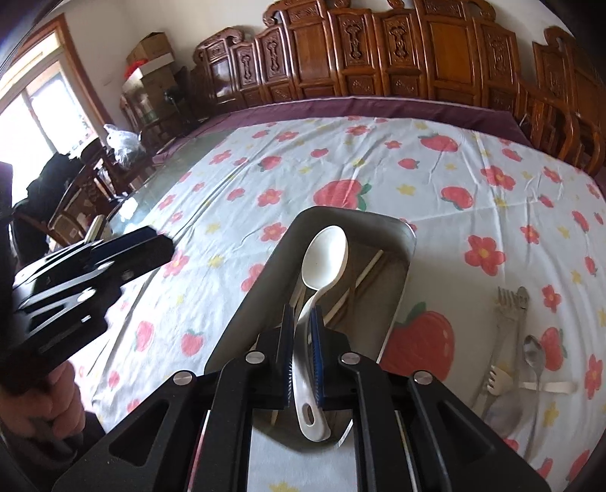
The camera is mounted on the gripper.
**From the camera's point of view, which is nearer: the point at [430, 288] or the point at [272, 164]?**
The point at [430, 288].

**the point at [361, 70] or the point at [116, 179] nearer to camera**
The point at [361, 70].

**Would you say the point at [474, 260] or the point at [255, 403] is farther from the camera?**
The point at [474, 260].

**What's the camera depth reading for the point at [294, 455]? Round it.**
15 cm.

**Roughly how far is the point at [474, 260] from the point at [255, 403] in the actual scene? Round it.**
26 cm.

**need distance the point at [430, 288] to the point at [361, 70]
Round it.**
113 cm.

